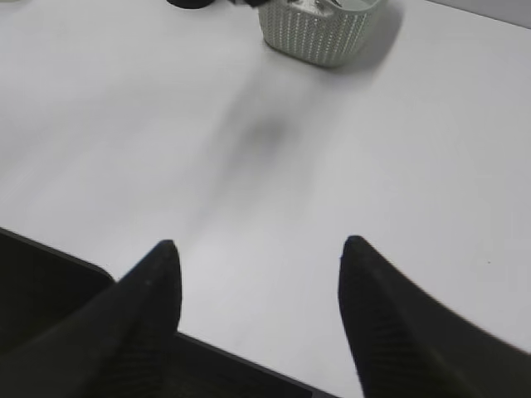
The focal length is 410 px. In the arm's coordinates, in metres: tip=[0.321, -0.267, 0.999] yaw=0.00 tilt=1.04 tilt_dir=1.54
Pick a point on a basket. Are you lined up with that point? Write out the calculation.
Basket: at (314, 37)
Where the gripper would land if lowered vertically: (243, 392)
Gap right in the picture ≈ 0.078 m
Gap up in the picture ≈ 0.362 m
Picture right, in the arm's axes = (cos(yaw), sin(yaw)) = (cos(0.00), sin(0.00)) = (1.000, 0.000)
Picture up, in the arm's axes = (-sin(yaw), cos(yaw)) = (0.000, 1.000)
Move = gap right * picture right + gap up * picture up = 0.078 * (1.000, 0.000) + 0.362 * (0.000, 1.000) = (0.078, 0.362) m
New position = tip + move = (0.321, -0.267) + (0.078, 0.362) = (0.399, 0.095) m
Distance to move = sqrt(0.078^2 + 0.362^2) = 0.370 m
Lined up (within 0.02 m)? 0.370 >= 0.02, so no
